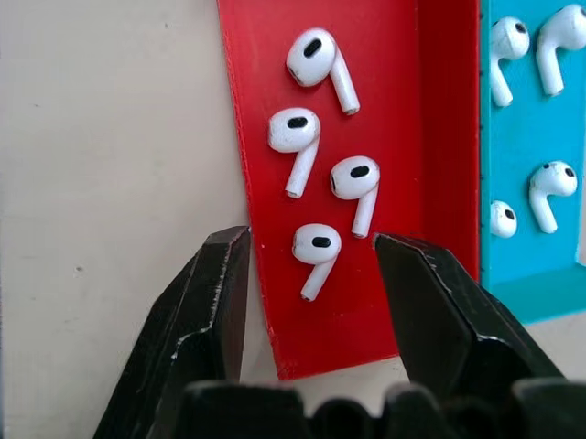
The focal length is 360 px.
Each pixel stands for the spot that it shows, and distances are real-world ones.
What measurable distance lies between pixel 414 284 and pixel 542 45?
0.387 ft

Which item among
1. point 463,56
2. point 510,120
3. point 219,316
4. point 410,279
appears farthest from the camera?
point 510,120

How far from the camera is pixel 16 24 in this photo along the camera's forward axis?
0.11m

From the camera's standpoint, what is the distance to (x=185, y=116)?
12.4 cm

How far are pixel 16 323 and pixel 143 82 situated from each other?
9.6 centimetres

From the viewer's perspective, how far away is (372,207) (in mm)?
134

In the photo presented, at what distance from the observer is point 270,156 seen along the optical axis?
130mm

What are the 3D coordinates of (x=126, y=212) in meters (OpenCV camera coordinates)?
(-0.057, -0.002, 0.127)

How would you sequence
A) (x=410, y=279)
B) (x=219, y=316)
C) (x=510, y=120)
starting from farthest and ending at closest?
1. (x=510, y=120)
2. (x=410, y=279)
3. (x=219, y=316)

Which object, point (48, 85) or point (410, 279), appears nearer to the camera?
point (410, 279)

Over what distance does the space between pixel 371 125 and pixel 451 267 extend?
2.84 inches

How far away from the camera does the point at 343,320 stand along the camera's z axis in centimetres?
14.4

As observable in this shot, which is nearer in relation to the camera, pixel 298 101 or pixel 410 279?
pixel 410 279

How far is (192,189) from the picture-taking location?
0.13m

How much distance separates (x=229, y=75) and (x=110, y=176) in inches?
2.10

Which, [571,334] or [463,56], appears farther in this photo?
[571,334]

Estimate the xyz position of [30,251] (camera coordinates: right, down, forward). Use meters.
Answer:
(-0.089, 0.012, 0.123)

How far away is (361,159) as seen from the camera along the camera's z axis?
0.13 meters

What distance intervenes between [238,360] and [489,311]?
0.177 feet

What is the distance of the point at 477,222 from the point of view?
0.12m

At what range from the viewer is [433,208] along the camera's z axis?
136mm

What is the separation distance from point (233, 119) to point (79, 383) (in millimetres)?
115

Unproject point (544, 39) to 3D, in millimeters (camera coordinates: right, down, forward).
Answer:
(95, -66, 135)
